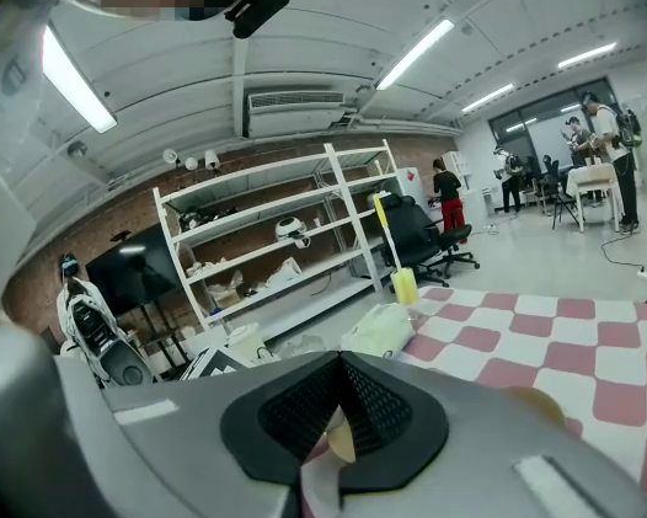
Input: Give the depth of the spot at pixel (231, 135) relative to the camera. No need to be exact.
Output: Approx. 2.39 m
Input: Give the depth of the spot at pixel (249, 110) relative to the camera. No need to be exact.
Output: Approx. 1.77 m
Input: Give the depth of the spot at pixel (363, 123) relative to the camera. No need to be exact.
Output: Approx. 2.66 m
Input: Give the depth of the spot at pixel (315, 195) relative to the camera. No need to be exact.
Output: Approx. 2.05 m
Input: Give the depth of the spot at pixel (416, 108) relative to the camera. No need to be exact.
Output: Approx. 2.97 m
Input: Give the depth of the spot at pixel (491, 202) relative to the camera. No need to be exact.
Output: Approx. 3.53 m
